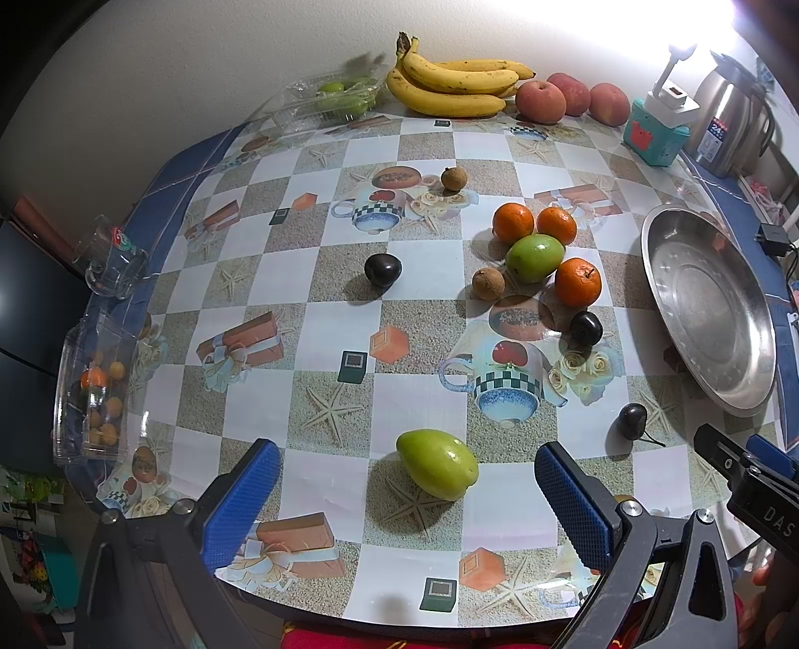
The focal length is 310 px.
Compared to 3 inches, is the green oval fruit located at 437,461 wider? No.
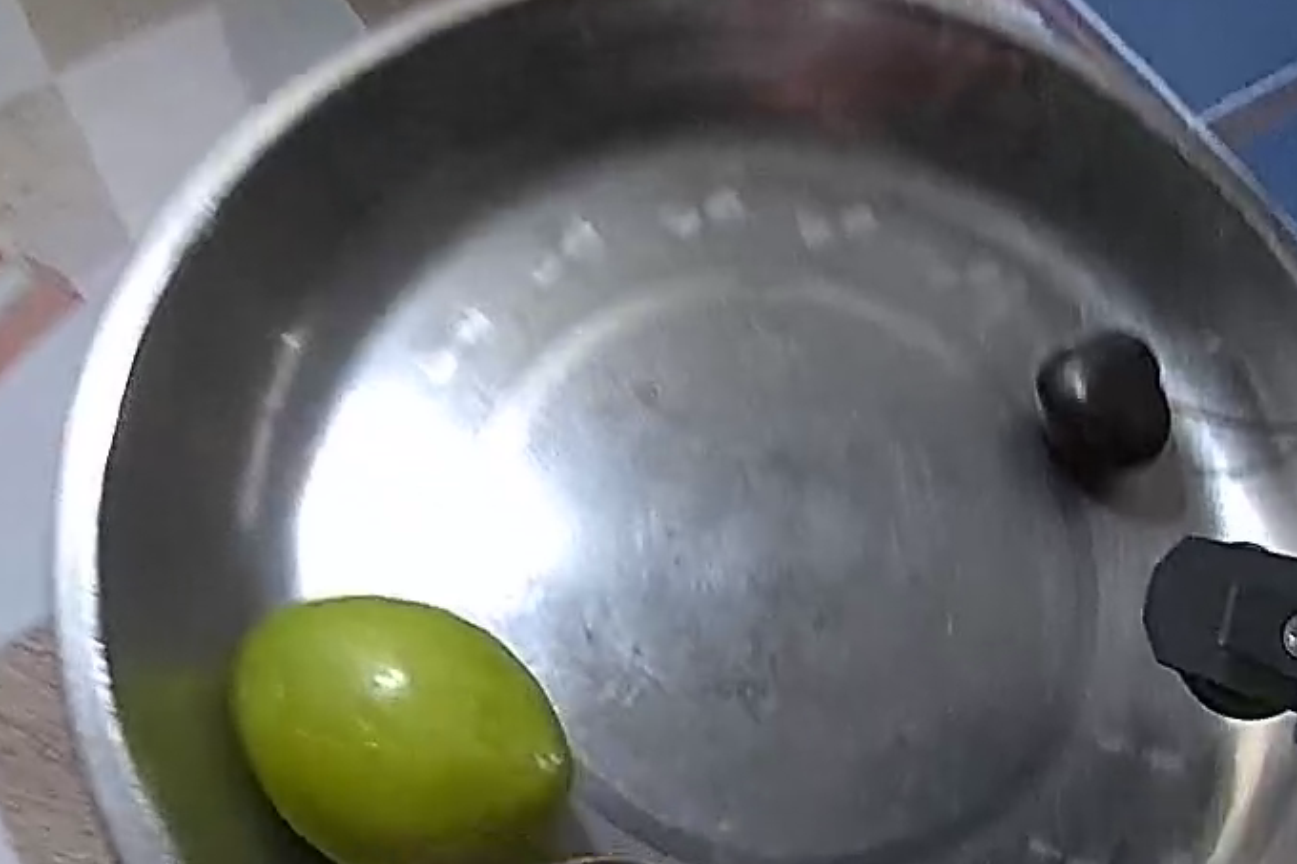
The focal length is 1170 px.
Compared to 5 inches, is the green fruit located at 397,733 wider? No.
